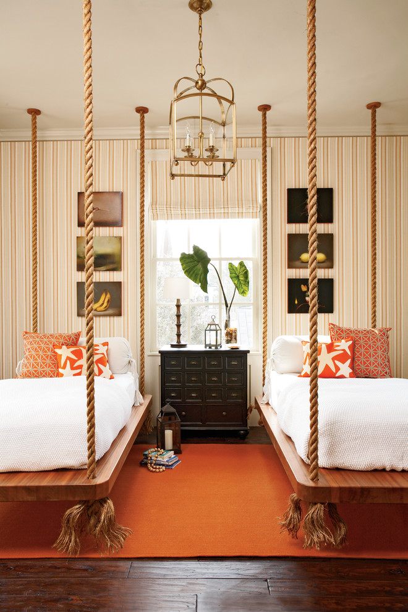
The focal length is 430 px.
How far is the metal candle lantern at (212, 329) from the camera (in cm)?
420.7
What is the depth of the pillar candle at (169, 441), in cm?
358.4
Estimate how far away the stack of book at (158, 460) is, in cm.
334.0
